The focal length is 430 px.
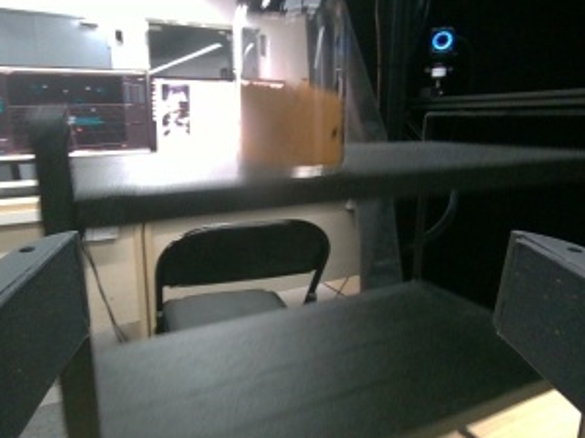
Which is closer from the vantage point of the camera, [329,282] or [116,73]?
[116,73]

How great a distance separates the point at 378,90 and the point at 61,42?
2.25 metres

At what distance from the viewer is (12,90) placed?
145.8cm

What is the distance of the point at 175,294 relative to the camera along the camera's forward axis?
150.3cm

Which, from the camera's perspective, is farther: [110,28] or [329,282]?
[110,28]

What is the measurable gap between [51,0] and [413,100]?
8.153 ft

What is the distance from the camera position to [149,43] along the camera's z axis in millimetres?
2983

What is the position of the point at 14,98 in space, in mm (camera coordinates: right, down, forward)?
(-1024, -445, 1464)

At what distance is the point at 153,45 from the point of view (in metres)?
3.00

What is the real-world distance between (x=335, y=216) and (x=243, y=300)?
2.101ft

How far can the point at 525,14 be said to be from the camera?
1.27 m

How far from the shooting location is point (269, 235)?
1054 mm

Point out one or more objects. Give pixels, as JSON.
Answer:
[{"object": "jar", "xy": [290, 79]}]

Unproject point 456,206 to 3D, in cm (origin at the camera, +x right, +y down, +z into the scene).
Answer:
(58.6, -4.6, 159.8)

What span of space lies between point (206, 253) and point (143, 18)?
8.619ft

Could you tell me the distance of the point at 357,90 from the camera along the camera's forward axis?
5.118 ft

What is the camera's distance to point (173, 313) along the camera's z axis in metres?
1.25

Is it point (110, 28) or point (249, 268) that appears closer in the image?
point (249, 268)
